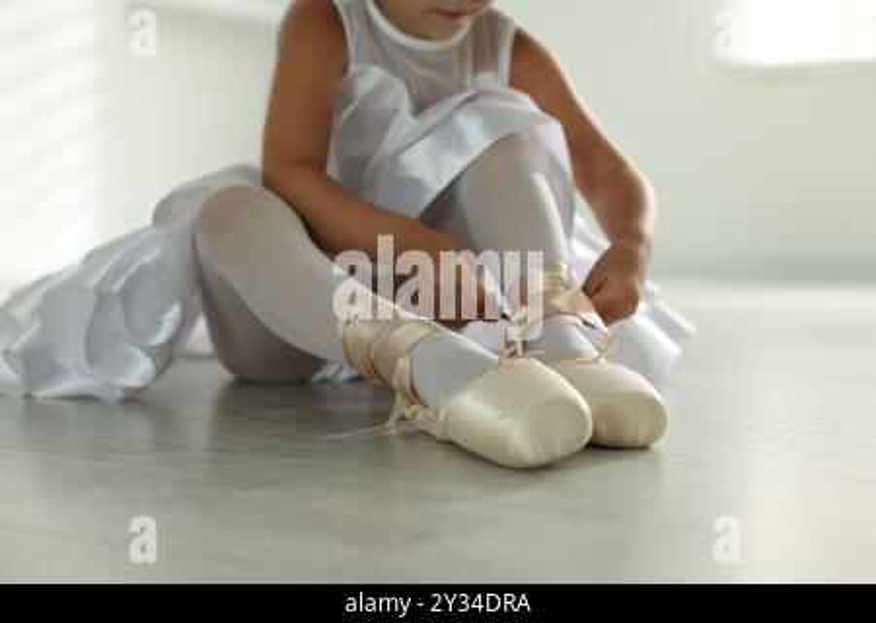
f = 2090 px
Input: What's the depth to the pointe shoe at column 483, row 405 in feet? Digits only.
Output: 4.7
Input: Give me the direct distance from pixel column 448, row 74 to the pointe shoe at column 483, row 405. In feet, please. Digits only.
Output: 1.7
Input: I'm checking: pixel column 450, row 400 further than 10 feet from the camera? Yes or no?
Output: No
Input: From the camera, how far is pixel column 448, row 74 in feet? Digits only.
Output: 6.2
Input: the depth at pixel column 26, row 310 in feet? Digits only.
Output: 6.1
